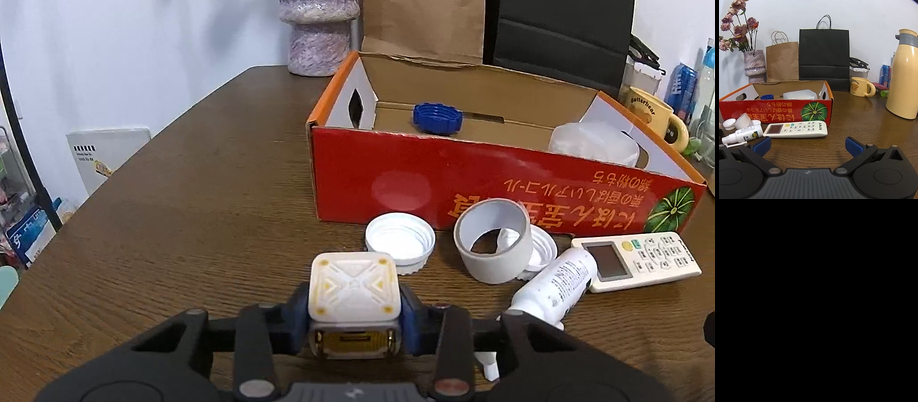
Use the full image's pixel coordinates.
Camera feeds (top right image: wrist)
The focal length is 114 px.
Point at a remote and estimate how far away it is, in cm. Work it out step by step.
Location: (796, 127)
Edge pixels: (763, 132), (827, 128)
Size in pixels = sqrt((827 - 763)^2 + (132 - 128)^2) = 64 px
True size: about 13.3 cm
Distance = focal length * true size / size in pixels = 114 * 13.3 / 64 = 23.7 cm
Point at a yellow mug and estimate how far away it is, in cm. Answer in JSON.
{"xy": [860, 89], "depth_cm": 46.6}
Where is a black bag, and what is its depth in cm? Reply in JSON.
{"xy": [823, 56], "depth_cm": 50.6}
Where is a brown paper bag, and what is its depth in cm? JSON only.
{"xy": [782, 61], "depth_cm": 57.4}
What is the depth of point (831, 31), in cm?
45.0
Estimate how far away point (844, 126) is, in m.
0.266
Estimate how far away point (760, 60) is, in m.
0.559
